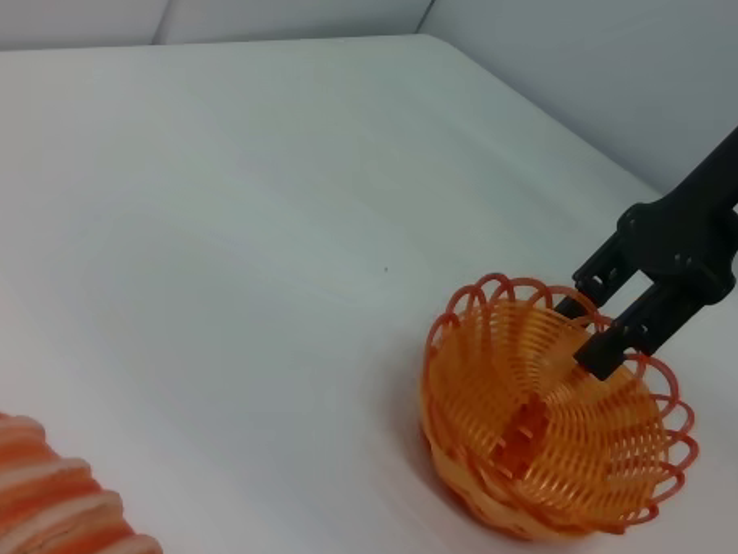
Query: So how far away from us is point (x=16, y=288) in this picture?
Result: Around 15.1 in.
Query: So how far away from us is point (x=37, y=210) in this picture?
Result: Around 16.8 in.
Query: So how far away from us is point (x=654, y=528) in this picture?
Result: Around 18.2 in.
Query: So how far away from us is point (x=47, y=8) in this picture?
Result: Around 20.4 in.
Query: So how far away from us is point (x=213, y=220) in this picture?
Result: Around 19.2 in.
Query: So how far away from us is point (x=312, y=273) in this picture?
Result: Around 19.4 in.
